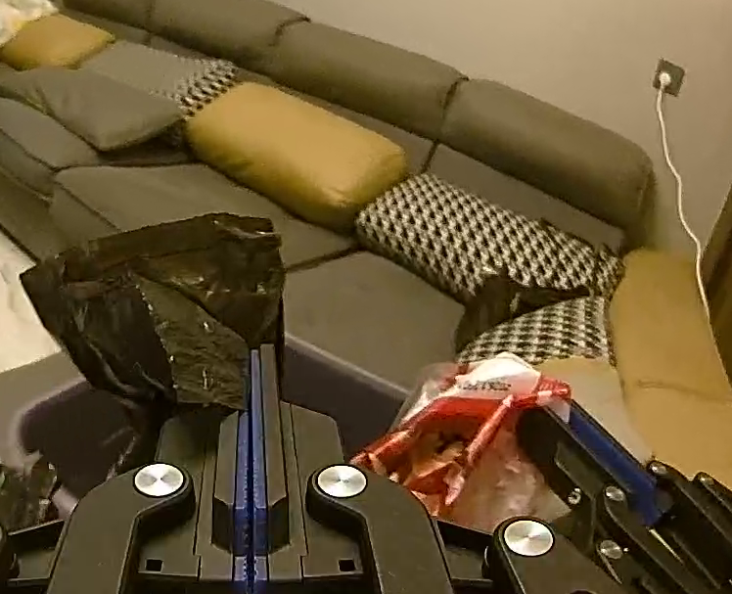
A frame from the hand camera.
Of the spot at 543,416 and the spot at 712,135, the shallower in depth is the spot at 543,416.
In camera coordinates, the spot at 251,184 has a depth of 170.0 cm.
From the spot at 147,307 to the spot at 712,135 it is 192.0 cm.
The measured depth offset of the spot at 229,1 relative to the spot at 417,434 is 181.5 cm.
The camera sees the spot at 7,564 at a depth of 6.4 cm.
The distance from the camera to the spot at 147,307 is 12.7 cm.
